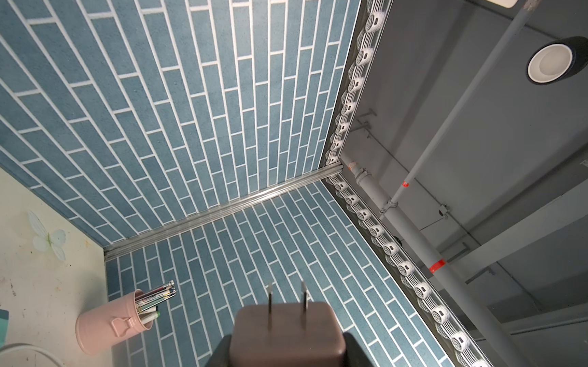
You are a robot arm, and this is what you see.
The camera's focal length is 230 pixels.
The spot at [109, 223] appears at a camera distance of 66 centimeters.
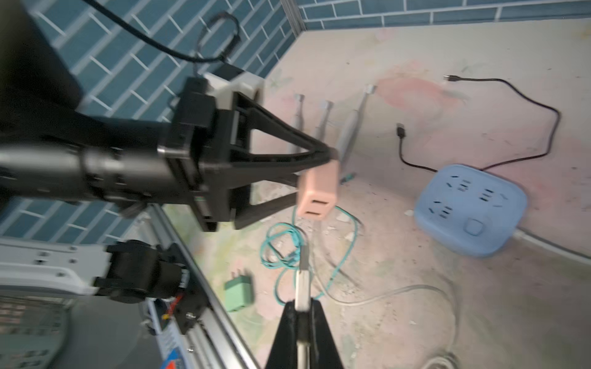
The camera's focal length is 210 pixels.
The spot at [364, 230] appears at a camera distance of 33 centimeters.
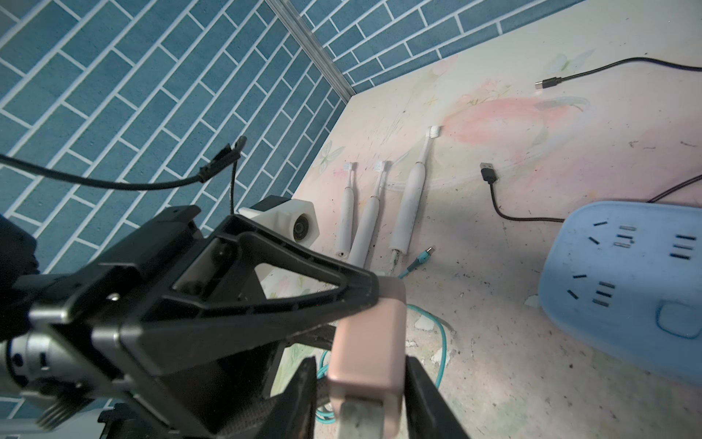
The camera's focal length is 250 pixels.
The spot at [280, 51] appears at a camera distance of 62 centimeters.
